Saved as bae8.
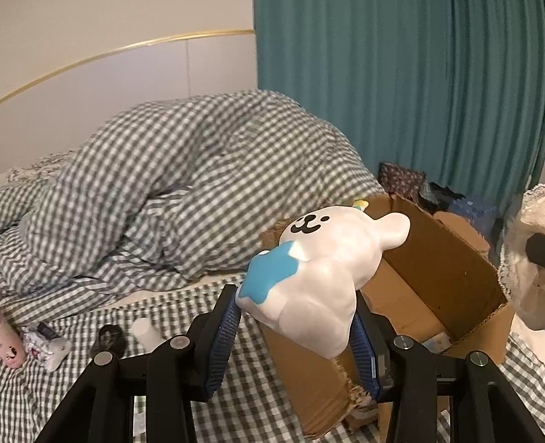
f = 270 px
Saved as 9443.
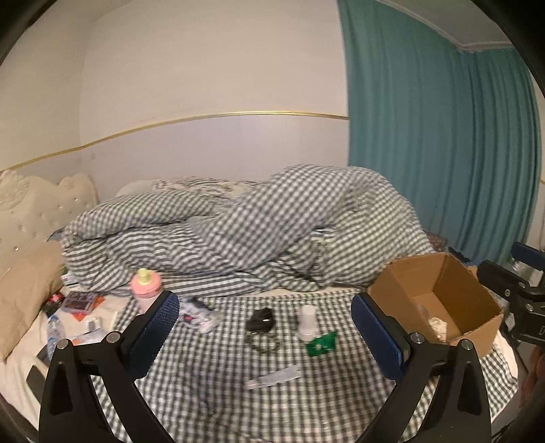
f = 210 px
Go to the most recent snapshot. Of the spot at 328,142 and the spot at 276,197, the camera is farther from the spot at 328,142.
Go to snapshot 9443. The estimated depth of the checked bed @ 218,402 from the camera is 30 cm.
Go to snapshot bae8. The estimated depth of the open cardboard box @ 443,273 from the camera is 34 cm.
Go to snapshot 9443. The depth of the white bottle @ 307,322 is 42 cm.
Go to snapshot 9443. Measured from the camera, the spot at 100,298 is 54 cm away.
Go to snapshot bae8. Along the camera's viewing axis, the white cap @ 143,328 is 32 cm out.
